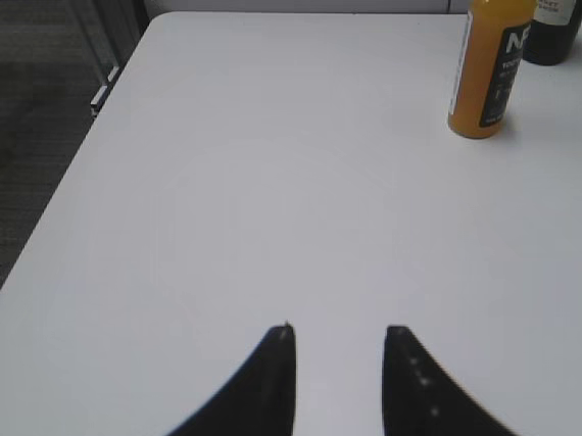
Prompt: What left-right and up-down translation of the end effector aligns it with the bottle at [497, 26], leaving depth alone in centimetres? Reply in plain English.
Response: Approximately 12.1 centimeters to the right and 8.4 centimeters up.

Prompt: Range to the bottle at [497, 26] in centimetres? Reply in plain English.
Response: The bottle at [497, 26] sits about 37.6 centimeters away.

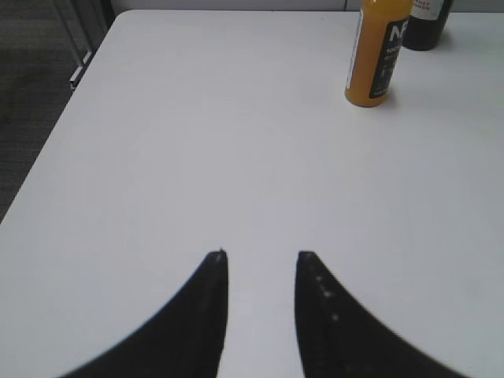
Prompt: What left-right and up-down translation of the end effector aligns it with the bottle at [382, 27], leaving depth alone in centimetres? Reply in plain English.
Response: Approximately 12.2 centimeters to the right and 7.7 centimeters up.

Prompt: Range to the bottle at [382, 27] in centimetres? Reply in plain English.
Response: The bottle at [382, 27] sits about 38.2 centimeters away.

